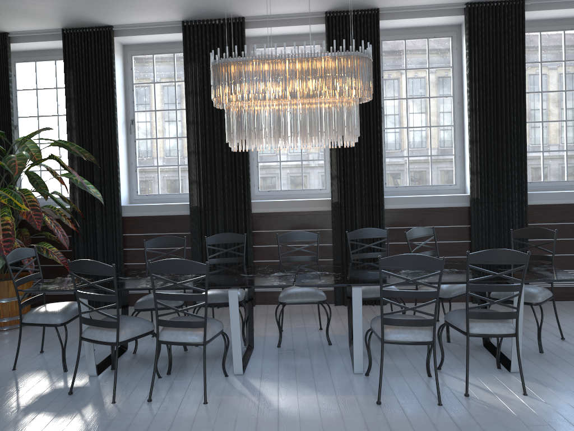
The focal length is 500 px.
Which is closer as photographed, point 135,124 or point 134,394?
point 134,394

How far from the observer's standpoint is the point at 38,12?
207 inches

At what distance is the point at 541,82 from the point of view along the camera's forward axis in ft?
18.9

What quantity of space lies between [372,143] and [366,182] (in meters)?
0.44

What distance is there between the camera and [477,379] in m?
3.48

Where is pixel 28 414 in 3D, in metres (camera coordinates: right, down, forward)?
(-1.65, 1.40, 3.17)

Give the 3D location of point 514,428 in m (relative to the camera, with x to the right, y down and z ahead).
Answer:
(1.28, 1.30, 2.78)

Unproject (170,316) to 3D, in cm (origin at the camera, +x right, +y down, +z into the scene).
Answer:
(-128, 132, 545)

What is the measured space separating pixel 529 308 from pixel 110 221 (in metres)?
4.78

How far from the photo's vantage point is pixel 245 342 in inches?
171

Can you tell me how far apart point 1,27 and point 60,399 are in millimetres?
4410

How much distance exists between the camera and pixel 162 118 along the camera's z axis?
620cm

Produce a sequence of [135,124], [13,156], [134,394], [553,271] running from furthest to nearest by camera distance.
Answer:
[135,124] → [13,156] → [553,271] → [134,394]

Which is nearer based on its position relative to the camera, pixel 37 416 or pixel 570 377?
pixel 37 416

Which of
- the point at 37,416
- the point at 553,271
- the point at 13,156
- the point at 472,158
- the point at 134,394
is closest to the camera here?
the point at 37,416

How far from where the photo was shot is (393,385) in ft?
11.2

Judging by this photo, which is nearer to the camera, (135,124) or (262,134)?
(262,134)

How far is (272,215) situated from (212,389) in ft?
8.45

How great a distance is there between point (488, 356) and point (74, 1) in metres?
5.04

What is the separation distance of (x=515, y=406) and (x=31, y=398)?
3.18m

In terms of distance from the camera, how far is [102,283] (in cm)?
380

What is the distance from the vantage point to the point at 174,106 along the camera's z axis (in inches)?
243

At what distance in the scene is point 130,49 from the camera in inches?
244
